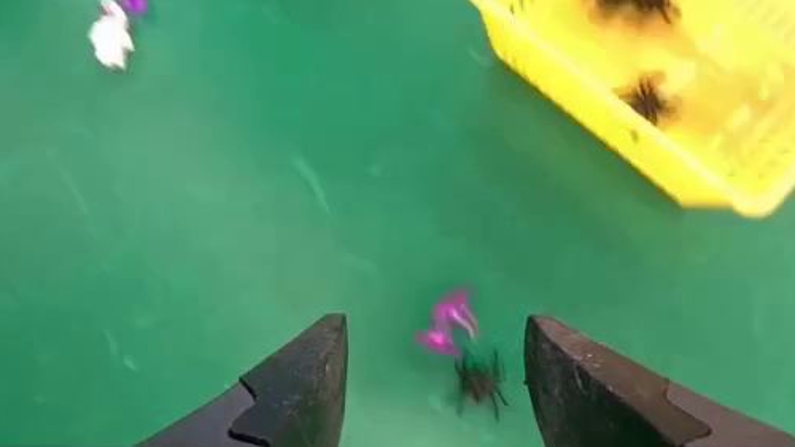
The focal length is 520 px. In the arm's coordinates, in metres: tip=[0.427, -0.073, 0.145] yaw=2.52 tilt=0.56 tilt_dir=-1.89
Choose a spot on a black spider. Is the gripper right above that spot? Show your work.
Black spider: at (480, 380)
Where the gripper would land: (477, 345)
Error right in the picture ≈ 0.001 m
Error up in the picture ≈ -0.017 m
Picture right, in the arm's axes = (cos(yaw), sin(yaw)) = (cos(2.52), sin(2.52)) = (-0.813, 0.582)
Picture up, in the arm's axes = (-sin(yaw), cos(yaw)) = (-0.582, -0.813)
Move = error right × picture right + error up × picture up = 0.001 × (-0.813, 0.582) + (-0.017) × (-0.582, -0.813) = (0.009, 0.014) m
New position = tip + move = (0.427, -0.073) + (0.009, 0.014) = (0.436, -0.059) m
Length of the move = √(0.009² + 0.014²) = 0.017 m
Lined up (within 0.02 m)? 0.017 < 0.02, so yes
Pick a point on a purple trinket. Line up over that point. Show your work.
Purple trinket: at (449, 318)
Where the gripper would land: (477, 345)
Error right in the picture ≈ -0.014 m
Error up in the picture ≈ 0.012 m
Picture right, in the arm's axes = (cos(yaw), sin(yaw)) = (cos(2.52), sin(2.52)) = (-0.813, 0.582)
Picture up, in the arm's axes = (-sin(yaw), cos(yaw)) = (-0.582, -0.813)
Move = error right × picture right + error up × picture up = -0.014 × (-0.813, 0.582) + 0.012 × (-0.582, -0.813) = (0.004, -0.018) m
New position = tip + move = (0.427, -0.073) + (0.004, -0.018) = (0.431, -0.091) m
Length of the move = √(0.004² + (-0.018)²) = 0.018 m
Lined up to begin with (within 0.02 m)? 0.018 < 0.02, so yes
